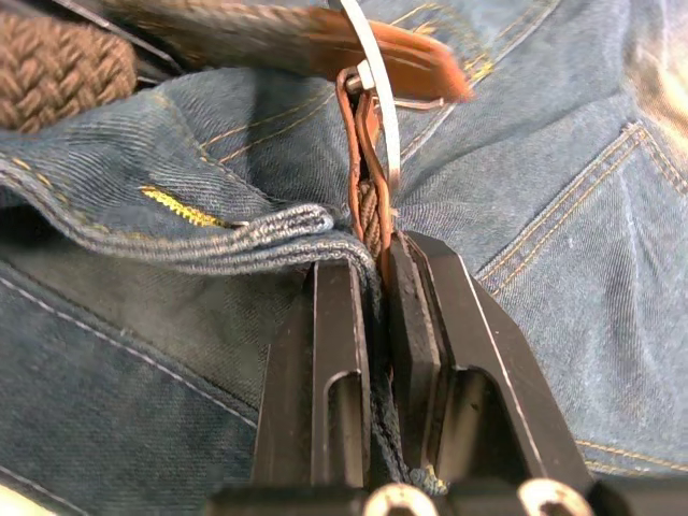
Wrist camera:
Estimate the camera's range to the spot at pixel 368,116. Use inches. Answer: 3.7
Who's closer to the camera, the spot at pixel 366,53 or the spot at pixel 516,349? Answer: spot at pixel 516,349
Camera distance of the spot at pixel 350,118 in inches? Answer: 3.7
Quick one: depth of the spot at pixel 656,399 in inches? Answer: 7.0
